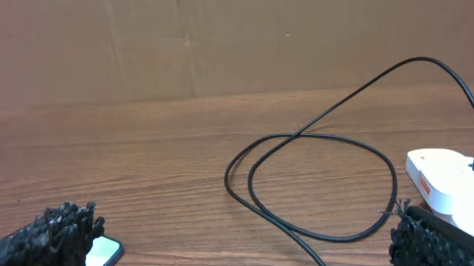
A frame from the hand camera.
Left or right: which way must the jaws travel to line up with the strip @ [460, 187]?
Right.
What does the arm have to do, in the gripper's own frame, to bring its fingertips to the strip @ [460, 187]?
Right: 18.5 cm, then down: 10.8 cm, then forward: 14.9 cm.
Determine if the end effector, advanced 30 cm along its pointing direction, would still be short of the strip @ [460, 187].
No.
